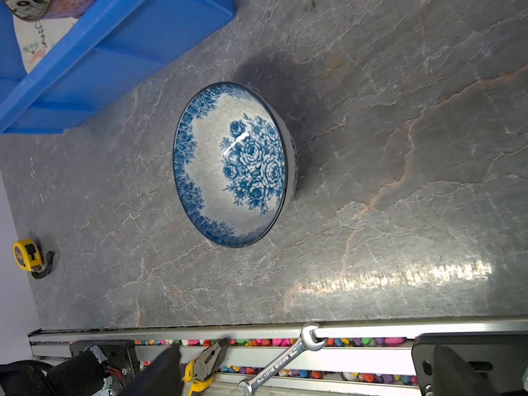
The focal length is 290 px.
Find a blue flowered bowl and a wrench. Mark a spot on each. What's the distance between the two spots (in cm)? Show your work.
Blue flowered bowl: pixel (234, 154), depth: about 27.3 cm
Wrench: pixel (307, 342), depth: about 27.4 cm
Offset in the image plane: about 17.8 cm
Depth offset = 27.4 - 27.3 = 0.1 cm
Total distance = sqrt(offset in the image plane^2 + depth offset^2) = sqrt(17.8^2 + 0.1^2) = 17.8 cm
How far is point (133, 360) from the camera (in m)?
0.427
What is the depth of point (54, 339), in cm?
57.2
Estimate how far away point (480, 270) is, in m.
0.199
